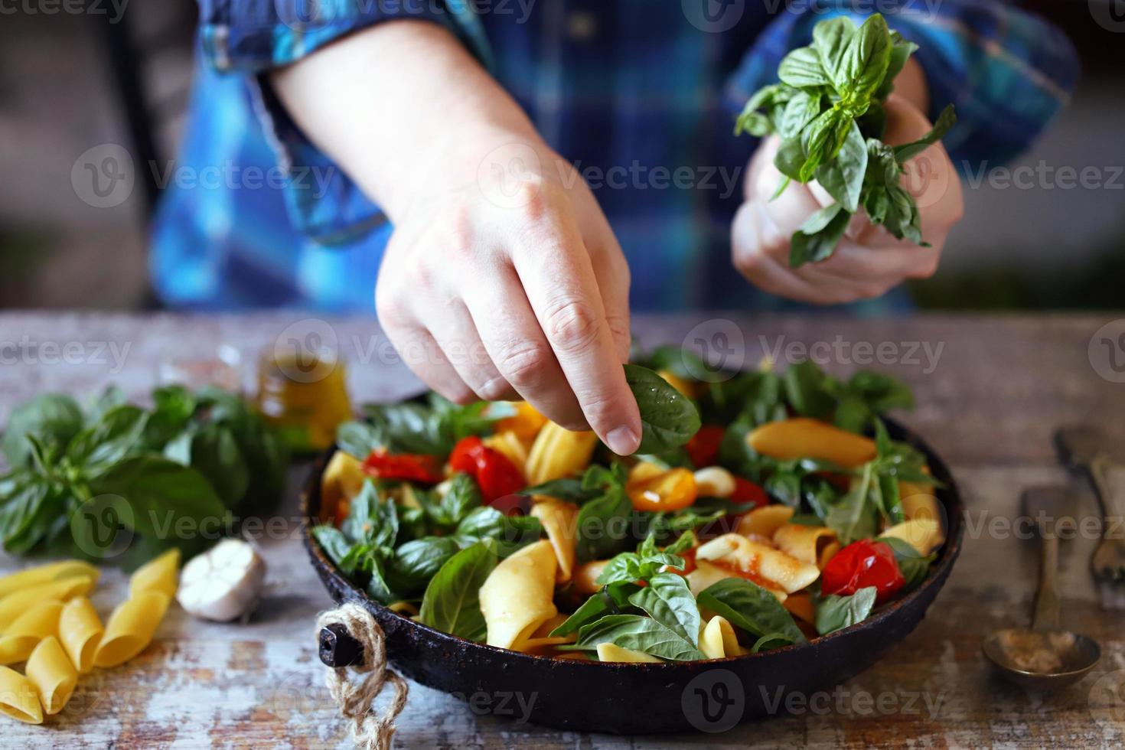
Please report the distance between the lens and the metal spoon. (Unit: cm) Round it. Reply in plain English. I'd say 65 centimetres.
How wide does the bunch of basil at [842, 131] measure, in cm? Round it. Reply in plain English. Somewhere near 10 centimetres.
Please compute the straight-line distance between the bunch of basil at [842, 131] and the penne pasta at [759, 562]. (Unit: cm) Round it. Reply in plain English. That's roughly 18 centimetres.
